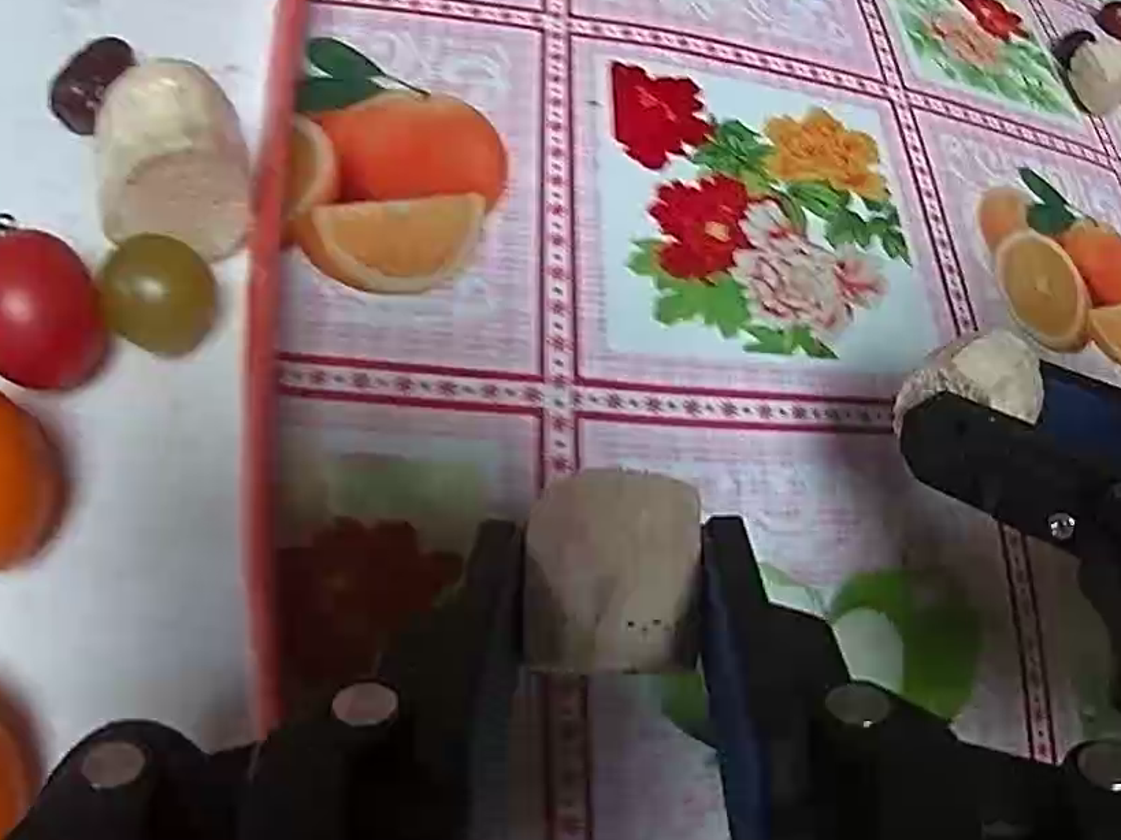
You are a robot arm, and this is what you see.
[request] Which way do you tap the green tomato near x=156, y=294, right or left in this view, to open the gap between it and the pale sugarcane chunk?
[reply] left
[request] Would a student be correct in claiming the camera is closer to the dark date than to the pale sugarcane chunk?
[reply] no
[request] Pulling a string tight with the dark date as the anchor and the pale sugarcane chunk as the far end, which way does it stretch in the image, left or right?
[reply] right
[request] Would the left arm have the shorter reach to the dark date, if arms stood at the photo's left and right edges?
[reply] yes
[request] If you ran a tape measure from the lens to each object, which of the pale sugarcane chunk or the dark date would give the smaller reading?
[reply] the pale sugarcane chunk
